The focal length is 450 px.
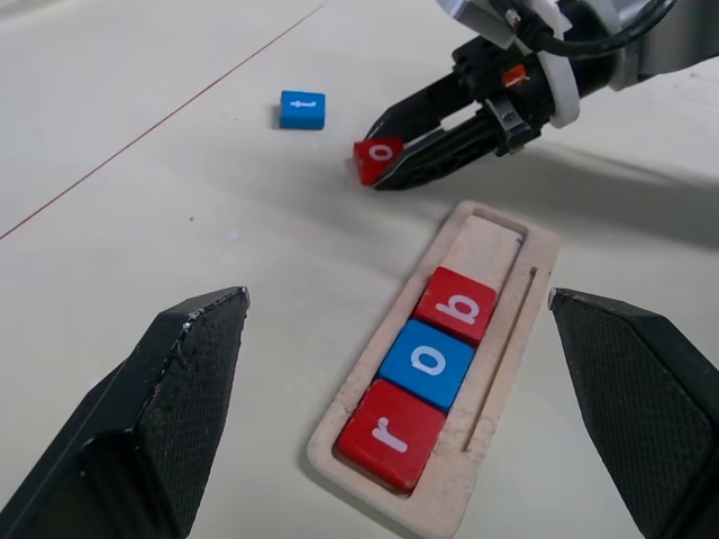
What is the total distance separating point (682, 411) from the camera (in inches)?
2.41

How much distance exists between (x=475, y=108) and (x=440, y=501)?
25.0 centimetres

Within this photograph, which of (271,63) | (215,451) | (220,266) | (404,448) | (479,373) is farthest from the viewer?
(271,63)

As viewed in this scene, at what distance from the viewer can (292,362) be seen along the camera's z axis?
7.37 inches

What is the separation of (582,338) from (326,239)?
0.160 meters

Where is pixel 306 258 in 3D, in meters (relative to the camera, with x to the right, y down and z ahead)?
(-0.027, -0.006, 0.224)

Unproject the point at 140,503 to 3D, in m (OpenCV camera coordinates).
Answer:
(-0.031, 0.033, 0.062)

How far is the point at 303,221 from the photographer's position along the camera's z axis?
0.789ft

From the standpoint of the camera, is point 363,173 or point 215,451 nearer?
point 215,451

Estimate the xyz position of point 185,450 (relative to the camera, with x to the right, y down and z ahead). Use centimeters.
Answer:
(-2.8, 2.9, 7.0)

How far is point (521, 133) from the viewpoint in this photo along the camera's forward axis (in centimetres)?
22.9

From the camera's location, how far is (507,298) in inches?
8.40

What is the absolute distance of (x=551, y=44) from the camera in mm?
178

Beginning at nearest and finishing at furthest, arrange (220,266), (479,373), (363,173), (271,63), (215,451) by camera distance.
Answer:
(215,451) → (479,373) → (220,266) → (363,173) → (271,63)

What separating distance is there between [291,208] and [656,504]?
0.688ft

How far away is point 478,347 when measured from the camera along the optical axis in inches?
7.68

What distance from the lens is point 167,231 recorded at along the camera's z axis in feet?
0.752

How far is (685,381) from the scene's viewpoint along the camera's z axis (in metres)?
0.062

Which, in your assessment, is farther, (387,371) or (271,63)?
(271,63)

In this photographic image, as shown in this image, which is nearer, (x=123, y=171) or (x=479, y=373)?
(x=479, y=373)

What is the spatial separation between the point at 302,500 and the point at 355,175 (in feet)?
0.586

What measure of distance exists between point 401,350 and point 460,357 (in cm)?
2.5

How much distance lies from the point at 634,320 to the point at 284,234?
0.600 feet
